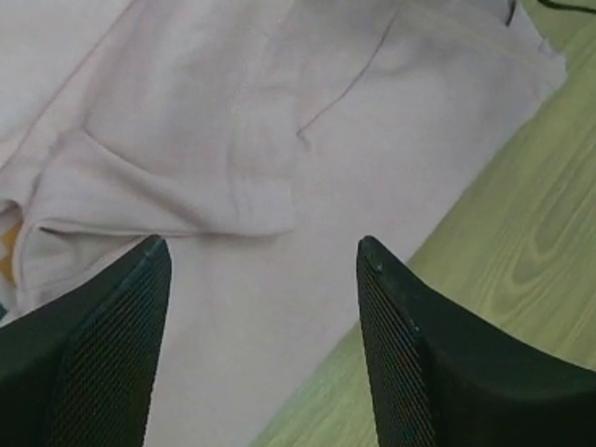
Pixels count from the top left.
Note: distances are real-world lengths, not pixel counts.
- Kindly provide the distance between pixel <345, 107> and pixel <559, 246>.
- 5.6 in.
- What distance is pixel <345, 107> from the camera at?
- 11.3 in.
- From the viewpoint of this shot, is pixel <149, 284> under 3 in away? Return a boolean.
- False
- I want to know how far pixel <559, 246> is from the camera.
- 13.3 in.
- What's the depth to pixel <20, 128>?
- 9.2 in.
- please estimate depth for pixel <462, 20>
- 12.3 in.
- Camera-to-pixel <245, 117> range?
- 10.5 in.
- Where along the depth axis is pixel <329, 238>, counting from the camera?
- 11.1 in.
